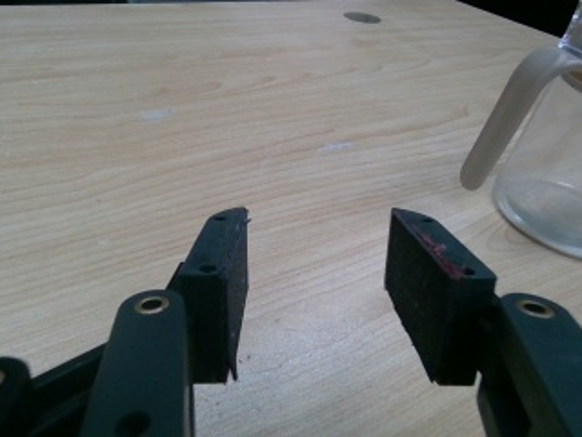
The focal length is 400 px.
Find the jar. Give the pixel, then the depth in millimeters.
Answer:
(577,172), 188 millimeters

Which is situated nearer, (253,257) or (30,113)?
(253,257)

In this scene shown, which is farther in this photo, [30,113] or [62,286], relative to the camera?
[30,113]

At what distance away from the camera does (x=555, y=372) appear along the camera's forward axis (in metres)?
0.054

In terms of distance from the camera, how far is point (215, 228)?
0.091 metres

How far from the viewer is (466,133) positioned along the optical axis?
29.8 cm

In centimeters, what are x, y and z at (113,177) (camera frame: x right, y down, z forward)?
(-9.7, -2.2, 21.2)

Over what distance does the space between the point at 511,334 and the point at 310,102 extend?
10.51 inches

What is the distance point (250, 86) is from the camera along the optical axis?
317mm

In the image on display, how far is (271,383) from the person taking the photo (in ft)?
0.452

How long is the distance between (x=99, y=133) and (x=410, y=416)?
22.7 cm

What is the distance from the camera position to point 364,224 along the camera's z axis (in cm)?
20.7

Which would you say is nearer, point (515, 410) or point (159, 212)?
point (515, 410)

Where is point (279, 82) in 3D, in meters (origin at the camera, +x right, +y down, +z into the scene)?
(-0.010, -0.113, 0.330)

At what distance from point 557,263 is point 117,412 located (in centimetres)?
22.0

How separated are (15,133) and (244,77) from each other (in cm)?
17.5

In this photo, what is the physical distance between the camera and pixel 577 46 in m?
0.161

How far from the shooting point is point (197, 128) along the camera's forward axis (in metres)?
0.260
